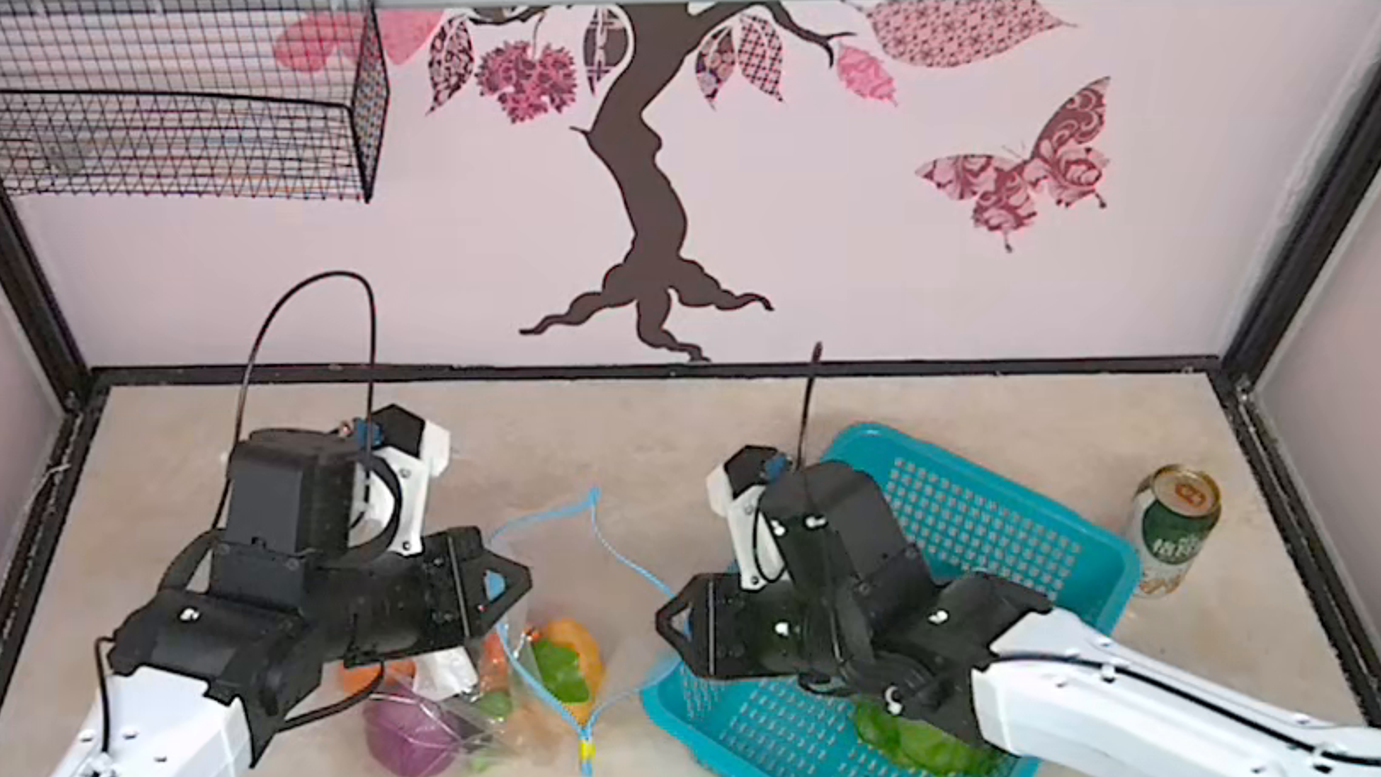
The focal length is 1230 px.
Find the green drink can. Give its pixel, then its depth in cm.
(1174, 510), 98.5 cm
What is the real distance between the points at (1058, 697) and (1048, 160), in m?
0.701
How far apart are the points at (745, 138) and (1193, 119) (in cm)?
39.2
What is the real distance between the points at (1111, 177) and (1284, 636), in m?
0.432
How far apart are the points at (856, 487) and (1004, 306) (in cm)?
63.9
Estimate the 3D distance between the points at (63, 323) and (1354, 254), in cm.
121.5
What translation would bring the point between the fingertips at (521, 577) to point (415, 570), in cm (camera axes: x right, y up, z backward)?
-5.4, 1.1, 9.7
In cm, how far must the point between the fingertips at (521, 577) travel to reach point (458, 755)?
21.1
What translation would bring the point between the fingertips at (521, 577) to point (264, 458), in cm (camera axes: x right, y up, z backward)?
-11.3, 7.3, 19.4
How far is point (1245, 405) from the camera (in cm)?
126.1
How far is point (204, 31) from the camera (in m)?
0.949
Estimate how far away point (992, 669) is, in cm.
59.6
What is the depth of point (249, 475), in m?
0.611
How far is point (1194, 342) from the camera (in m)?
1.265
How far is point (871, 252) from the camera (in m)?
1.203
